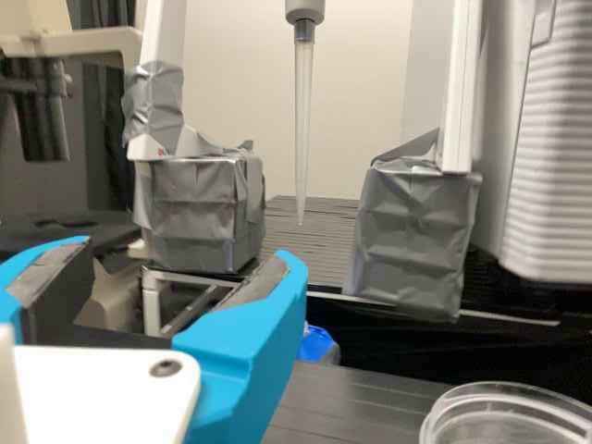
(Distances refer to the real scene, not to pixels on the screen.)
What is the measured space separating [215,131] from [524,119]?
82.3 cm

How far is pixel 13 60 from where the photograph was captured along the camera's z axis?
422 mm

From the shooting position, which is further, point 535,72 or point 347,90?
point 347,90

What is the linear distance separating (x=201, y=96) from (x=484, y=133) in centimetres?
80.2

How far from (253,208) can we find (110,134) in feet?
2.507

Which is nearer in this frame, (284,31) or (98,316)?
(98,316)

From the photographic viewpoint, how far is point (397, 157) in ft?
1.233

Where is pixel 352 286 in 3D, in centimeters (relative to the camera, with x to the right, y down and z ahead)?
(4.9, 5.5, 34.5)

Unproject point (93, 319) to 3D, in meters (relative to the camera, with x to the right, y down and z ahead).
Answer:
(-0.212, 0.102, 0.429)

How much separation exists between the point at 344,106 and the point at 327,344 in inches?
27.70

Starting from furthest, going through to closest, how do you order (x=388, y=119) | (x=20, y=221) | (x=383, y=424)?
1. (x=388, y=119)
2. (x=20, y=221)
3. (x=383, y=424)

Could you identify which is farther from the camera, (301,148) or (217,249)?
(217,249)

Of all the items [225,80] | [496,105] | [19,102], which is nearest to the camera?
[496,105]

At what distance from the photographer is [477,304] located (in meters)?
0.354

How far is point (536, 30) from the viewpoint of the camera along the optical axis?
0.284 m

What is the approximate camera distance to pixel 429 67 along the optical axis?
485 mm

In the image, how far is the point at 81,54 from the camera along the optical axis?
410mm

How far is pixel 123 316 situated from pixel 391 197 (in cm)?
31.6

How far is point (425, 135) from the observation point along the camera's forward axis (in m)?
0.364

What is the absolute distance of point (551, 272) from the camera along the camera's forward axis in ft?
0.936

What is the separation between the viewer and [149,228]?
1.324 feet

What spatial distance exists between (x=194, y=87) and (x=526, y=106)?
0.870m

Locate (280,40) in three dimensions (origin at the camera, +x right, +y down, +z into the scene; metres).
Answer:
(-0.034, -0.415, 0.923)
